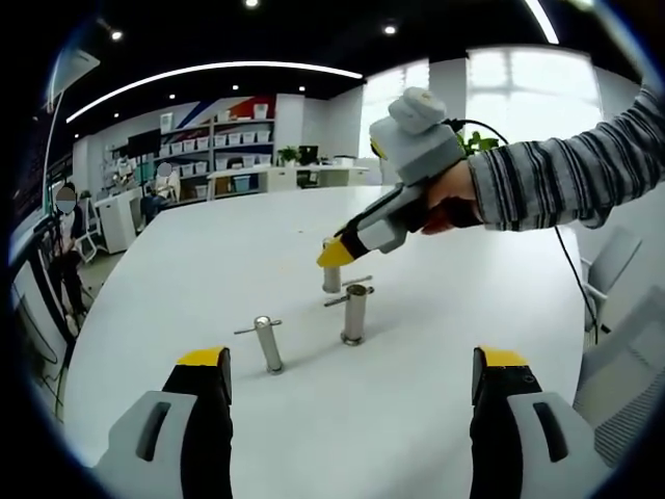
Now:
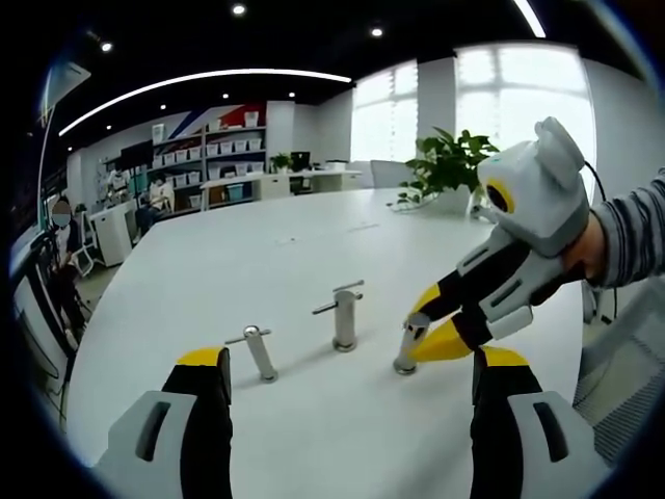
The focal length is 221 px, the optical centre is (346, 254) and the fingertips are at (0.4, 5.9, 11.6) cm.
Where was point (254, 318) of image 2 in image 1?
[263, 309]
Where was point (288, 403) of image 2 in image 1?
[295, 396]
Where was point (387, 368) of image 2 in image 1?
[392, 363]
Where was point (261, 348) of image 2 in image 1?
[270, 339]
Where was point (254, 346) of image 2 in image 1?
[263, 337]
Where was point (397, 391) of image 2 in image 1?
[400, 387]
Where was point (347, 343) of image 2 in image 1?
[356, 337]
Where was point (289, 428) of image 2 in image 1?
[295, 421]
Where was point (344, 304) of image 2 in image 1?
[355, 297]
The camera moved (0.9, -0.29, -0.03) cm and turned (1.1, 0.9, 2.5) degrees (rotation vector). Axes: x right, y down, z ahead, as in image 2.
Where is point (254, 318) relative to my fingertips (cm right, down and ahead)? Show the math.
Same point in image 1: (263, 309)
Lens distortion: small
With the camera's turn undone = (263, 309) rotated by (-1.1, -0.9, -2.5) degrees = (261, 318)
Parallax in x = 261 − 254 = 7 px, too small to triangulate
Estimated depth ≈ 25.7 cm
Right of the camera ≈ -11.8 cm
Down from the camera ≈ 8.1 cm
Offset = (right, down, depth) − fingertips = (-11.8, 8.1, 25.7) − (0.4, 5.9, 11.6) = (-12.2, 2.2, 14.1) cm
Would the fingertips close on that exact spot? no
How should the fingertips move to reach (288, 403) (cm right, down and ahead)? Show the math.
Same point in image 1: (295, 396)
Lens distortion: too large to triangulate
Estimated depth ≈ 15.5 cm
Right of the camera ≈ -5.0 cm
Down from the camera ≈ 12.9 cm
Offset = (right, down, depth) − fingertips = (-5.0, 12.9, 15.5) − (0.4, 5.9, 11.6) = (-5.4, 7.0, 3.9) cm
Would the fingertips close on that exact spot? no
